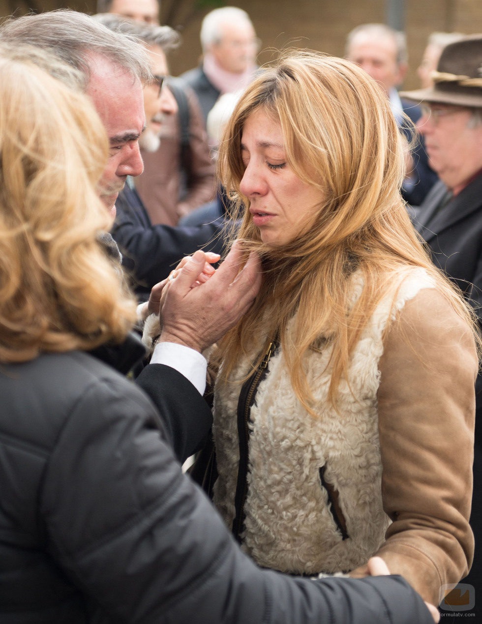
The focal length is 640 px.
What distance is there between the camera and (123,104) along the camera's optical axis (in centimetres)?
194

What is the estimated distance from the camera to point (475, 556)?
7.73 ft

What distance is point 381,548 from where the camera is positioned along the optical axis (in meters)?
1.46

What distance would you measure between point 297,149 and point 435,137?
167 centimetres

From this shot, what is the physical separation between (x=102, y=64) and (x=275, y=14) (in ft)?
34.7

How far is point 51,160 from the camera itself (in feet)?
3.23

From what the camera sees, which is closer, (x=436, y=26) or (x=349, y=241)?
(x=349, y=241)

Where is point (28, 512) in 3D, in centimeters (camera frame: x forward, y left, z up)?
(93, 31, -29)

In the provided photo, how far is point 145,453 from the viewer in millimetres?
947

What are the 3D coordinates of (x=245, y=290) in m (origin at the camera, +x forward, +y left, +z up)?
(1.81, -0.01, 0.06)

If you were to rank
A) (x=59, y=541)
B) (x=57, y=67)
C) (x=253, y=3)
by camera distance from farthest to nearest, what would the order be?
(x=253, y=3), (x=57, y=67), (x=59, y=541)

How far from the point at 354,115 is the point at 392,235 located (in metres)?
0.34

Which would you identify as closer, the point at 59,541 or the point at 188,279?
the point at 59,541

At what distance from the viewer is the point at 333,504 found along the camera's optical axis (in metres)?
1.62

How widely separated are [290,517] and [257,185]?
88 centimetres

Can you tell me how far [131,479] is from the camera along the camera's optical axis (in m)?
0.93

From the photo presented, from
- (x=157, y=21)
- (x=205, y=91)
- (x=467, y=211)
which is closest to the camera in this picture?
(x=467, y=211)

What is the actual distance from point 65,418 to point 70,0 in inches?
440

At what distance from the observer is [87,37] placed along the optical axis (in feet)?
6.30

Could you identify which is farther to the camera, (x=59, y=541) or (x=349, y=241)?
(x=349, y=241)

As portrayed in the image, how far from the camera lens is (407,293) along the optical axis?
1.54 meters

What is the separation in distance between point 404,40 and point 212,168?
3926 mm

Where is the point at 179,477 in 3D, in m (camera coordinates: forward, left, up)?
(0.99, 0.09, -0.26)
